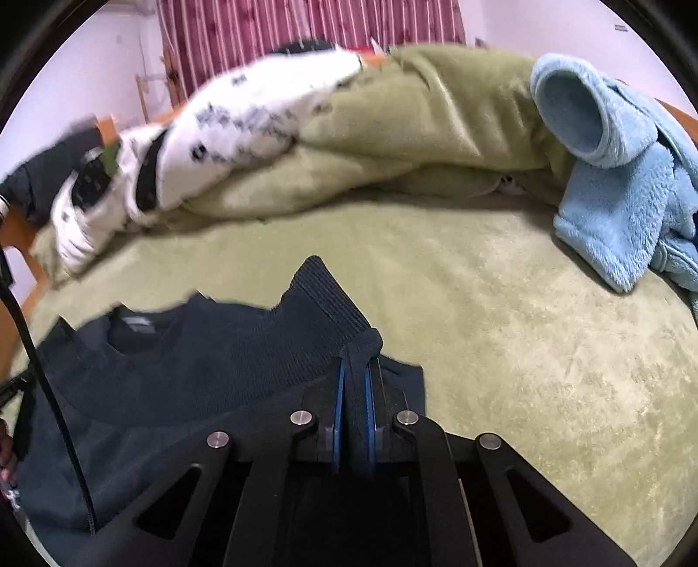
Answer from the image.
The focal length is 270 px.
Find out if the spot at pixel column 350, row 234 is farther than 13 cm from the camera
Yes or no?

Yes

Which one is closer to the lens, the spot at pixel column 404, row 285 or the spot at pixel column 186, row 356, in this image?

The spot at pixel column 186, row 356

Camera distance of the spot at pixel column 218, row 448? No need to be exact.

6 cm

